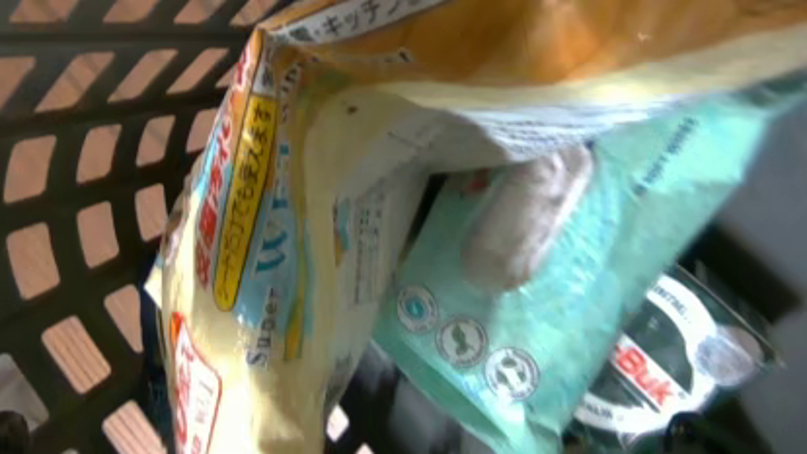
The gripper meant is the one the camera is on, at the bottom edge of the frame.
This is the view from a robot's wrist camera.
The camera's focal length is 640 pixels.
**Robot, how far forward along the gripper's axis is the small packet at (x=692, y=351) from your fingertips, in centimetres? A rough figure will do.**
Approximately 7 centimetres

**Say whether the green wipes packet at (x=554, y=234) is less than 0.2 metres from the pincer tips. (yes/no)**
Yes

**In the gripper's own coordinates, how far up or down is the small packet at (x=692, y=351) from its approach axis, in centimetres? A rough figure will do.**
Down: 4 centimetres

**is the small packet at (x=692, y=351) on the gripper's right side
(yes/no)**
Yes

